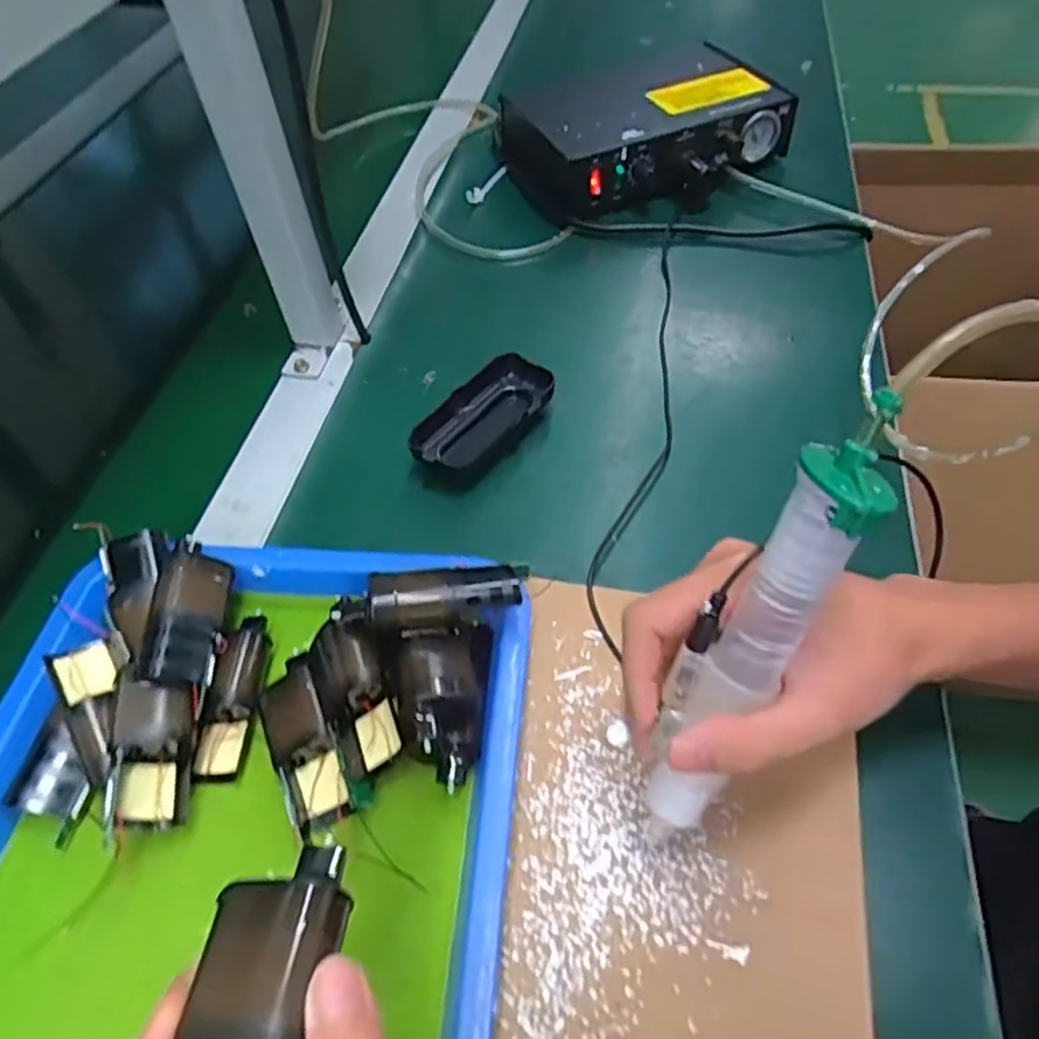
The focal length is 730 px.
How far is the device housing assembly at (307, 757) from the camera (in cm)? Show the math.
Edges: (287, 661), (340, 819)
Physical span ≈ 8.3 cm
Span in the image = √((340 − 287)² + (819 − 661)²) = 167 px
Distance = focal length × physical span / span in the image = 730 × 8.3 / 167 = 36.3 cm
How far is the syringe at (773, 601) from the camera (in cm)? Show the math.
Edges: (875, 421), (671, 830)
Physical span ≈ 16.6 cm
Span in the image = √((875 − 671)² + (830 − 421)²) = 457 px
Distance = focal length × physical span / span in the image = 730 × 16.6 / 457 = 26.5 cm
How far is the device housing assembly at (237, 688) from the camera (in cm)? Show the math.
Edges: (255, 615), (212, 783)
Physical span ≈ 9.1 cm
Span in the image = √((255 − 212)² + (783 − 615)²) = 173 px
Distance = focal length × physical span / span in the image = 730 × 9.1 / 173 = 38.4 cm
